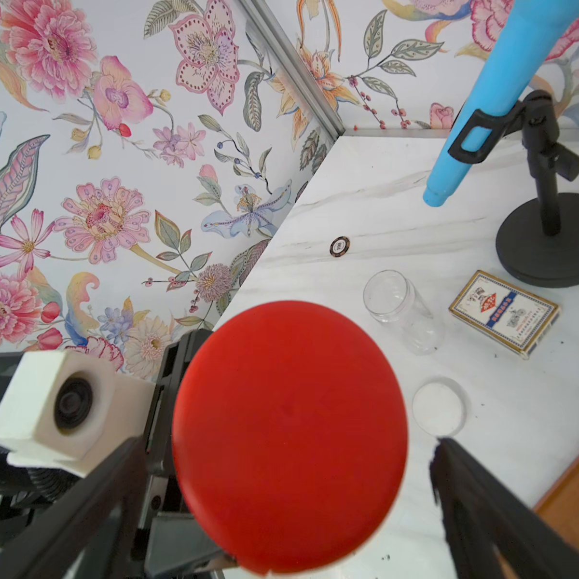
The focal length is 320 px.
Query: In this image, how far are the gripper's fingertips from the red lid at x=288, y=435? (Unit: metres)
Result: 0.017 m.
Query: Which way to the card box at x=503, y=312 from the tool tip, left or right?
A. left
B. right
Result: B
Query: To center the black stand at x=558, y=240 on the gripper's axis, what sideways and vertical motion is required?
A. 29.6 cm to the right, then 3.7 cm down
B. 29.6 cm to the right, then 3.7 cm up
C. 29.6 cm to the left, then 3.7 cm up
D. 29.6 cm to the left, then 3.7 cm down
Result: A
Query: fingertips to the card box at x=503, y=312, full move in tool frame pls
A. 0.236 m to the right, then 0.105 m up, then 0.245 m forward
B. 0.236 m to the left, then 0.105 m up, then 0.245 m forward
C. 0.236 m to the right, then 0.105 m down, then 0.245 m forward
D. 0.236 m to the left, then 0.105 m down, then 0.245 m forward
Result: C
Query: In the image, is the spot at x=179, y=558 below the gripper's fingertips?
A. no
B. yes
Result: B
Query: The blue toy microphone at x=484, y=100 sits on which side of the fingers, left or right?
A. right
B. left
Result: A
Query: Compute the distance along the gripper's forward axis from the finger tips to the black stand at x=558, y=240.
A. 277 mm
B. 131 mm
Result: A
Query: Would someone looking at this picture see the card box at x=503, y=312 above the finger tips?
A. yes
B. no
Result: A
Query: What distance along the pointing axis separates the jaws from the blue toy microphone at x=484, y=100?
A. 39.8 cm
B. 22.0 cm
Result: B
